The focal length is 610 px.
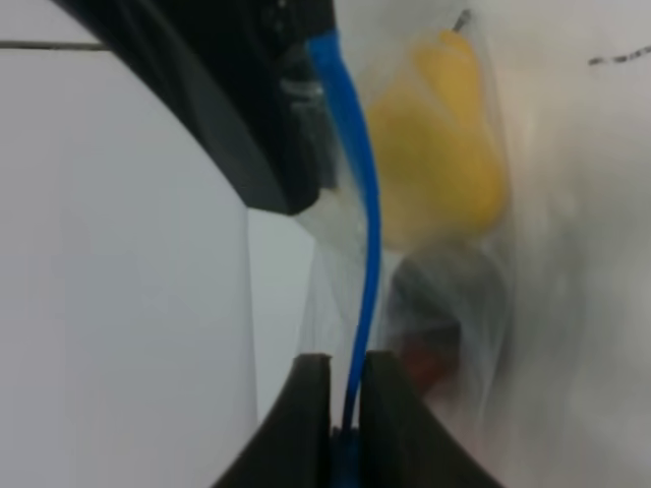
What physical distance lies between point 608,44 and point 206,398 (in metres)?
0.469

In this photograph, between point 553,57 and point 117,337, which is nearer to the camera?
point 553,57

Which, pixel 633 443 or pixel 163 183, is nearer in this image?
pixel 633 443

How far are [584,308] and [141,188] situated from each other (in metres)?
0.381

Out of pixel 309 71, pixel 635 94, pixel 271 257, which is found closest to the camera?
pixel 309 71

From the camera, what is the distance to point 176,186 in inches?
20.18

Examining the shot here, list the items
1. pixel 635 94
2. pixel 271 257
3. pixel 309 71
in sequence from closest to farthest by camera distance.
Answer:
1. pixel 309 71
2. pixel 635 94
3. pixel 271 257

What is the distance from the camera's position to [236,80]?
94mm

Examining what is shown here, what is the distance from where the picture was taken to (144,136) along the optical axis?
0.493 m

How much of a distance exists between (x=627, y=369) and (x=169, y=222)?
396 millimetres

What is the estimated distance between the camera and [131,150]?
49.0 centimetres

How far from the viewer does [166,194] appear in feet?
1.673

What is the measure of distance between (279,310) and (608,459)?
0.327 m

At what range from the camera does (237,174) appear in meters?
0.113

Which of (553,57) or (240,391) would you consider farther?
(240,391)

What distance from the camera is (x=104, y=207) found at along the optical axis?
48.9cm

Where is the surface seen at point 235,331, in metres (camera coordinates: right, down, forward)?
(-0.088, 0.077, 0.566)

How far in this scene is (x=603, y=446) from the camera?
0.209 metres

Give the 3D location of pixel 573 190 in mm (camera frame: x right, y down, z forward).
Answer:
(80, -19, 206)

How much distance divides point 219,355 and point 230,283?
0.068 metres

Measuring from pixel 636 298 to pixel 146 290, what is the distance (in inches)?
16.14

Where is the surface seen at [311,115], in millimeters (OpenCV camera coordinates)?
(-3, -22, 103)

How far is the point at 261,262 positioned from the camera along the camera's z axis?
0.517 metres
